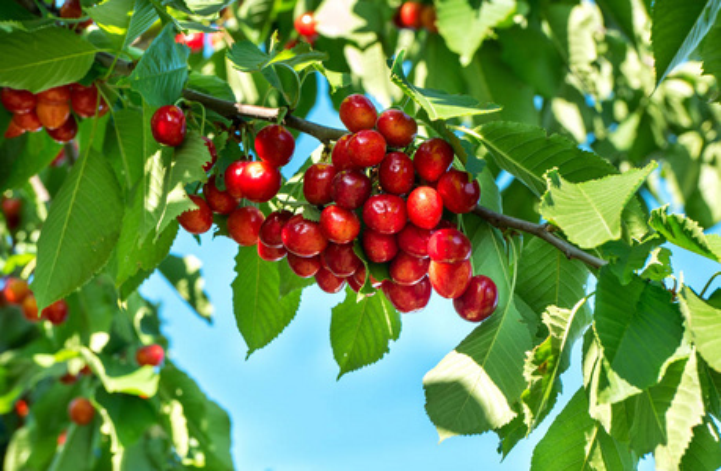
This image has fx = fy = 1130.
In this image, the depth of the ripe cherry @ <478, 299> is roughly 0.513 metres.
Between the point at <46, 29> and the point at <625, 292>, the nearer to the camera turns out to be the point at <625, 292>.
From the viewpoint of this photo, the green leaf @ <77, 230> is 0.574 metres away.
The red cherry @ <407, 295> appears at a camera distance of 0.517 metres.
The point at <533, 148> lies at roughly 0.510 metres from the camera.
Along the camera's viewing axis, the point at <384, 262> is 0.510 metres out.
